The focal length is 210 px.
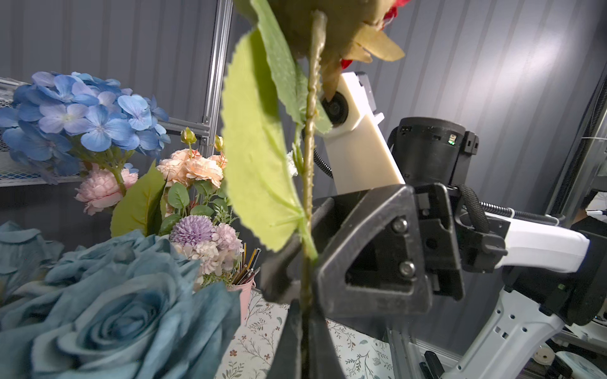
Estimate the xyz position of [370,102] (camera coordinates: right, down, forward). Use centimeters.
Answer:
(4.5, -5.5, 14.4)

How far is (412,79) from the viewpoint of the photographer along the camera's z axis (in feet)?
1.89

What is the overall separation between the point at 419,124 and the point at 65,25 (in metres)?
0.58

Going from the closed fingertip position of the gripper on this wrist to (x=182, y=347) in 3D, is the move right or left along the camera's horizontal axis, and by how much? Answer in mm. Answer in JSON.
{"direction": "left", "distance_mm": 51}

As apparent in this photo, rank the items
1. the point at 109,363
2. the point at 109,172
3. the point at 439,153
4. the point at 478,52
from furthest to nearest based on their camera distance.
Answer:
the point at 478,52
the point at 109,172
the point at 439,153
the point at 109,363

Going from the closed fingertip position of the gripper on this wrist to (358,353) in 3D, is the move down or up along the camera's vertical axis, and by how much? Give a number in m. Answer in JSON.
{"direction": "down", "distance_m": 0.357}

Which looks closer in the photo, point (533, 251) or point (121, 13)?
point (533, 251)

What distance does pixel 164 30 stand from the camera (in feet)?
1.72

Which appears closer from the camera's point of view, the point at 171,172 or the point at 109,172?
the point at 109,172

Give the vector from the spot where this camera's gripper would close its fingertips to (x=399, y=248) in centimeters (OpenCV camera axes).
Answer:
(5.3, -2.1, 2.2)

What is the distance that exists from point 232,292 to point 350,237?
76mm

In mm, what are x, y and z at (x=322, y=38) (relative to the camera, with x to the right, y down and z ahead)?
(8, -59, 88)

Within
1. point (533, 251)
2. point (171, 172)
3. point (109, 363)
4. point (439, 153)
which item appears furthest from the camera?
point (171, 172)

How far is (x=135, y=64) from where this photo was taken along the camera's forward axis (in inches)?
18.91

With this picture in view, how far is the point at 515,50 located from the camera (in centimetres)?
52.1

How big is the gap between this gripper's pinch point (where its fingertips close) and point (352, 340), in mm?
633

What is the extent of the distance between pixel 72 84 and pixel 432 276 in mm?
384

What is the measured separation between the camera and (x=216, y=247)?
328mm

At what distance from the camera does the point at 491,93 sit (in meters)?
0.54

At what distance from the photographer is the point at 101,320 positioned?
8.6 centimetres

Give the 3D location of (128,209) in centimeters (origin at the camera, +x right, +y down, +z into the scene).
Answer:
(-22.7, 2.4, 27.5)

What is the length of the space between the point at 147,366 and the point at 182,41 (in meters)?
0.72

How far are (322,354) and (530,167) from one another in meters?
0.76

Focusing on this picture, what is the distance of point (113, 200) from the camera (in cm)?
30.3

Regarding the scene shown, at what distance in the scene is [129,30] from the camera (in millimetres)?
454

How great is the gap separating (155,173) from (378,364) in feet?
2.12

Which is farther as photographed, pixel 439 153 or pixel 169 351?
pixel 439 153
